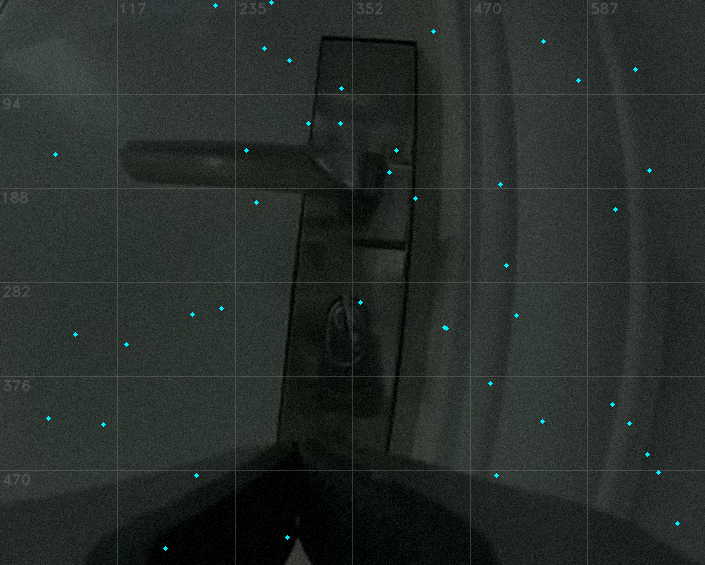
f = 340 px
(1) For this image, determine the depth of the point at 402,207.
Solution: 0.204m.
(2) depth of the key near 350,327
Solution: 0.195m.
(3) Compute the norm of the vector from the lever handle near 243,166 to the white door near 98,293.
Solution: 0.158m.
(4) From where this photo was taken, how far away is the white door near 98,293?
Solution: 0.206m.
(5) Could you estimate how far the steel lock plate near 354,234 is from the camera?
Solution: 0.201m.
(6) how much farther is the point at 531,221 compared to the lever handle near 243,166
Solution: 0.029m.
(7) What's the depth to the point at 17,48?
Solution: 0.225m.
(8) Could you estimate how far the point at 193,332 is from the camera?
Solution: 0.205m.
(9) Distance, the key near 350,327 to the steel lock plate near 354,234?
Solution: 0.054m.
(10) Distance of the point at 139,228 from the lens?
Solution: 0.211m.
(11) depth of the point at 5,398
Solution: 0.196m.
